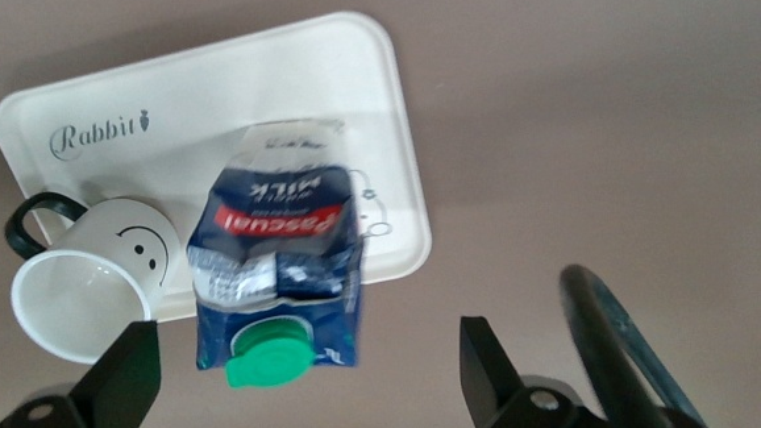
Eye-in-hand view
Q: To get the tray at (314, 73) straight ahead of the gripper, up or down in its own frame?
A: up
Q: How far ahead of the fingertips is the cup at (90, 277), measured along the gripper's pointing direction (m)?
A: 0.221 m
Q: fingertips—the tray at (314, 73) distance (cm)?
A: 22.9 cm
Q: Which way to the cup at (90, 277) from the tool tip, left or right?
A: left
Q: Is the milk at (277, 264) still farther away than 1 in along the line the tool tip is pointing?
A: yes
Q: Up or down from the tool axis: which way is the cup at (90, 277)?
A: down
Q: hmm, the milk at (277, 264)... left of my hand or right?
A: left
